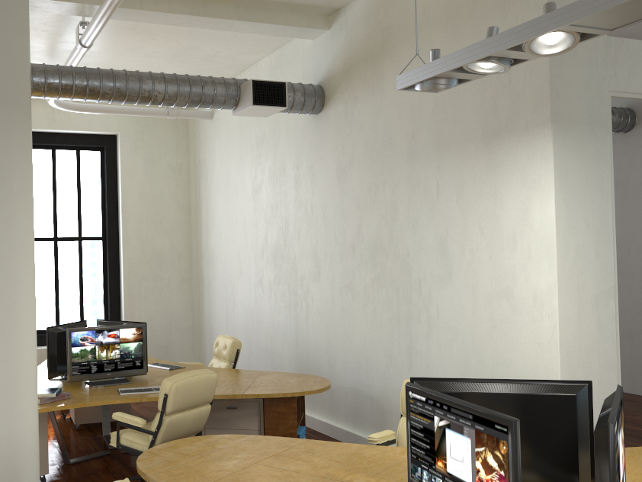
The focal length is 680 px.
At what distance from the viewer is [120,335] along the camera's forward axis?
20.7 feet

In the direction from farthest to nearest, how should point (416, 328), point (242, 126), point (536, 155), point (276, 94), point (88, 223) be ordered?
point (88, 223) > point (242, 126) > point (276, 94) > point (416, 328) > point (536, 155)

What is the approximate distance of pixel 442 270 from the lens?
5915mm

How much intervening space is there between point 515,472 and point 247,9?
5.45 m

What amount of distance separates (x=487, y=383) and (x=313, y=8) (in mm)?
4793

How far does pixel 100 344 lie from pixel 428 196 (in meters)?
3.26

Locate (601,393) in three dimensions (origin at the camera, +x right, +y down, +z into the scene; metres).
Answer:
(1.90, 1.06, 5.17)

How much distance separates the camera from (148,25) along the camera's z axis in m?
7.08

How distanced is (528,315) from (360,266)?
2.03 meters

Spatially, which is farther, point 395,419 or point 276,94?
point 276,94

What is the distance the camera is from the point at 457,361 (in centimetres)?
577

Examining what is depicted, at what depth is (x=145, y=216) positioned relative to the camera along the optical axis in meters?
10.5

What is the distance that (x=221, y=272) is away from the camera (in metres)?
9.82

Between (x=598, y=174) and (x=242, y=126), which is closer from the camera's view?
(x=598, y=174)

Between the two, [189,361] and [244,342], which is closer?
[244,342]

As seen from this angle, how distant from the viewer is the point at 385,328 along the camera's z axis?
6565 millimetres

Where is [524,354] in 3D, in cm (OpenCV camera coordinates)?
(142, 81, 522)

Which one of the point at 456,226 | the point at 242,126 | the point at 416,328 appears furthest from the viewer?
the point at 242,126

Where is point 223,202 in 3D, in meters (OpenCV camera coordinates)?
(-1.41, -0.56, 9.74)

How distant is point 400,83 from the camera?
419 centimetres

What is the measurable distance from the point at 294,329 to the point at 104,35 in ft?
13.1

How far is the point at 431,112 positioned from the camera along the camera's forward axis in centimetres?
601

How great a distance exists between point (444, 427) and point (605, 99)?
3203mm
